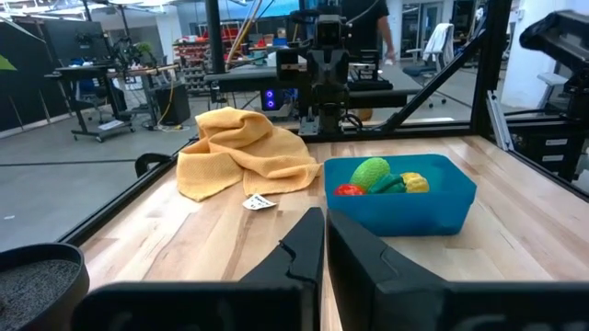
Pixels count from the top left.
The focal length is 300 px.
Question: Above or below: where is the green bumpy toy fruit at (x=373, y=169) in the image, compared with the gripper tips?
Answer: above

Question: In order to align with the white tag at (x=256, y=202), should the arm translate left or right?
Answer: left

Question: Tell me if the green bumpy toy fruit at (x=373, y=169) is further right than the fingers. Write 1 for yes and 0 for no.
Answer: 1

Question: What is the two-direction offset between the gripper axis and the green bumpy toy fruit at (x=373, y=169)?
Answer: right 4.1 inches; down 4.0 inches

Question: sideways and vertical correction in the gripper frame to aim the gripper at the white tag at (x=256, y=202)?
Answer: left 3.2 inches; down 6.9 inches

